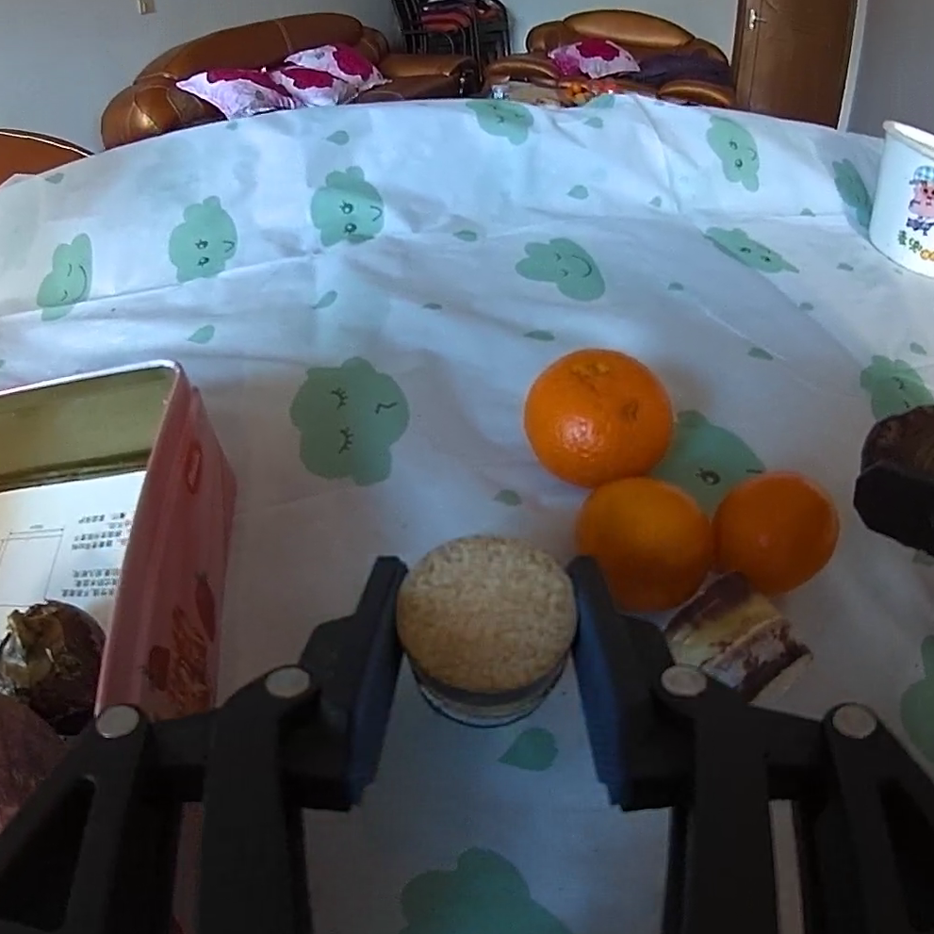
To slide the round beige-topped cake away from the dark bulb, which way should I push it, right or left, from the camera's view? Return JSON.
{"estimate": "right"}

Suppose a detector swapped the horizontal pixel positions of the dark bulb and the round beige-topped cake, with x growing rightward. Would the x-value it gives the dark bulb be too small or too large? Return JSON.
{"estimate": "too large"}

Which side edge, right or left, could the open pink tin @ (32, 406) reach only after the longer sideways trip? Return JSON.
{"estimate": "right"}

